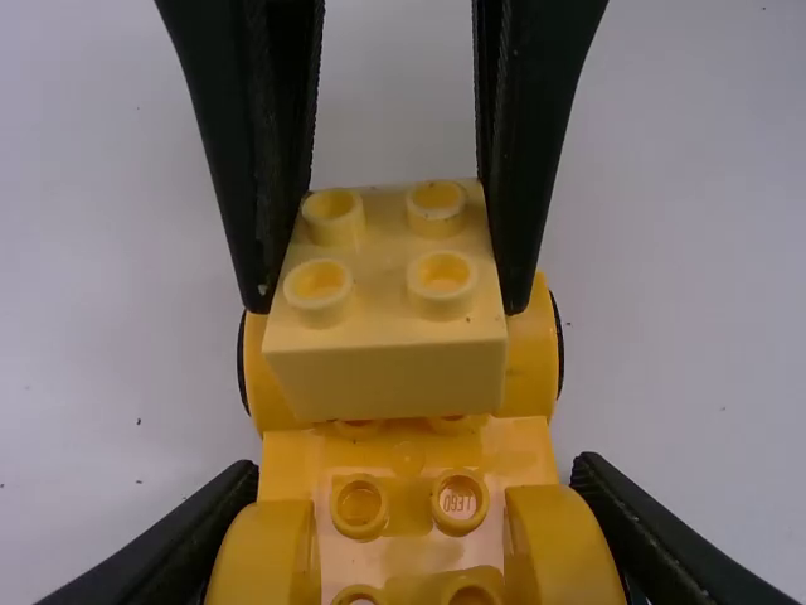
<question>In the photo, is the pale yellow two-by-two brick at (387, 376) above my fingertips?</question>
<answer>yes</answer>
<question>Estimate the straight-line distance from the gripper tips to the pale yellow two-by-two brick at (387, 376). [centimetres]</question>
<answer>3.6</answer>
